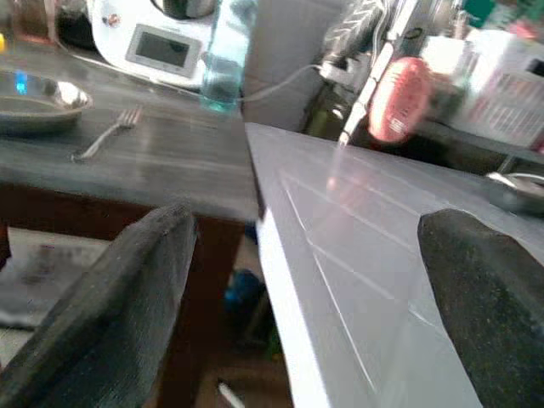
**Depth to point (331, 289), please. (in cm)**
Somewhere near 27 cm.

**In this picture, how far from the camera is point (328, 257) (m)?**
It's about 0.31 m away.

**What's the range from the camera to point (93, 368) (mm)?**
I'd estimate 54 mm.

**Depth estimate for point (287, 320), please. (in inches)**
Its depth is about 10 in.

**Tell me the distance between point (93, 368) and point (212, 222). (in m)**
Roughly 0.31 m in a straight line.

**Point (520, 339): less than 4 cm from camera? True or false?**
false

